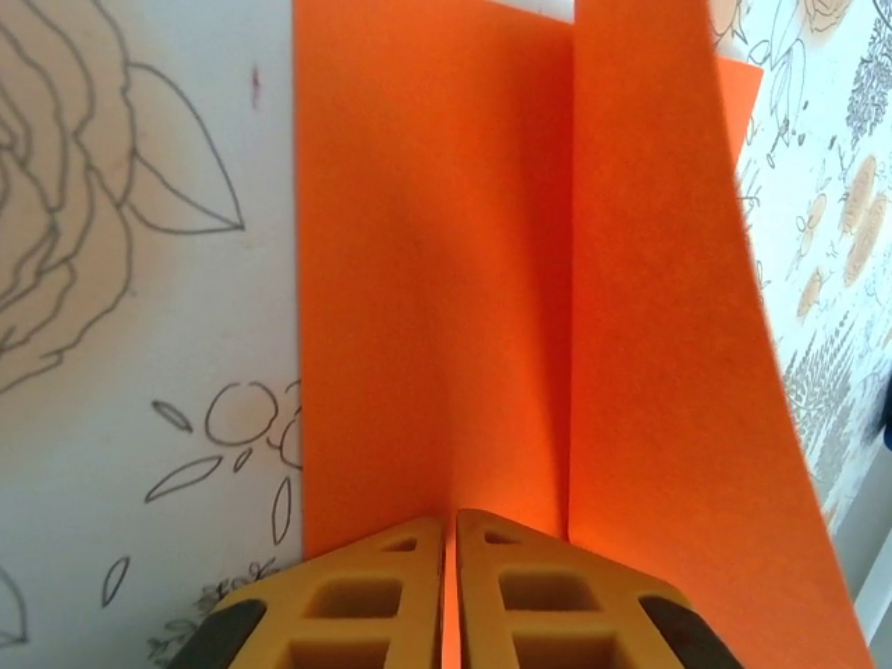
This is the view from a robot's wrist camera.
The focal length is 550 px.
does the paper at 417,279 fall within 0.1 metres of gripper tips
yes
